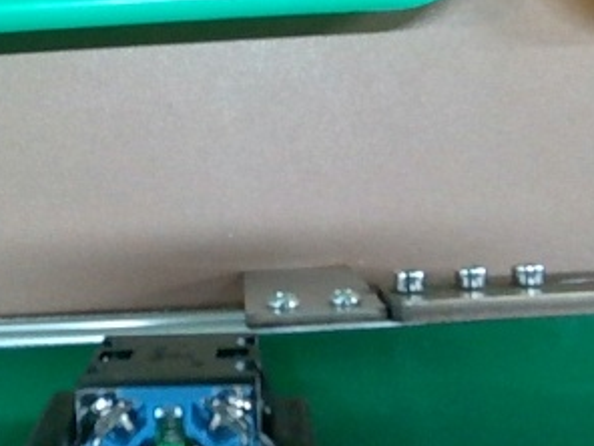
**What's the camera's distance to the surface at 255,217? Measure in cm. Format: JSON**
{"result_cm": 25.1}

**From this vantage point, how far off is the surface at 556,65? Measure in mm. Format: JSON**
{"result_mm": 249}

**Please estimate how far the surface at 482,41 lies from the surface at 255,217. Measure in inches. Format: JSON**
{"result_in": 3.6}

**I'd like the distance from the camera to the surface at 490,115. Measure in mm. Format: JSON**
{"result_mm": 250}

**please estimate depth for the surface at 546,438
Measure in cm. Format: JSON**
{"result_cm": 18.9}

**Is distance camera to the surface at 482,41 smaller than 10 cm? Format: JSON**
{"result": false}

